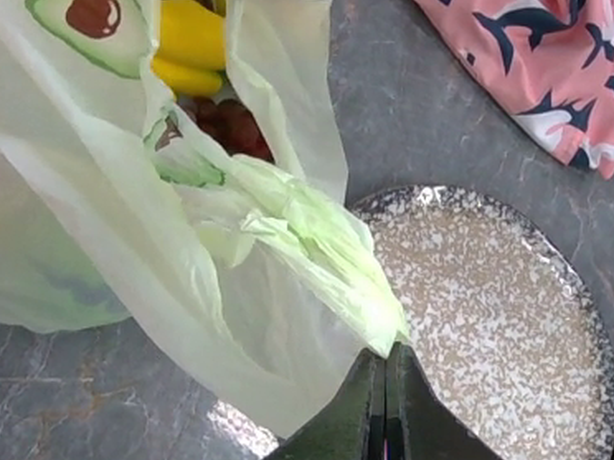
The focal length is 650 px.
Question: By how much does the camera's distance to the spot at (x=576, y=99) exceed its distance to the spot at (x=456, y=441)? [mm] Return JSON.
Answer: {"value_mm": 459}

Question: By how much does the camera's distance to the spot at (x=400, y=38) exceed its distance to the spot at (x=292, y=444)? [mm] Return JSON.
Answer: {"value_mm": 462}

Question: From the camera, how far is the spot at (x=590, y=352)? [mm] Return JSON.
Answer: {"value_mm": 489}

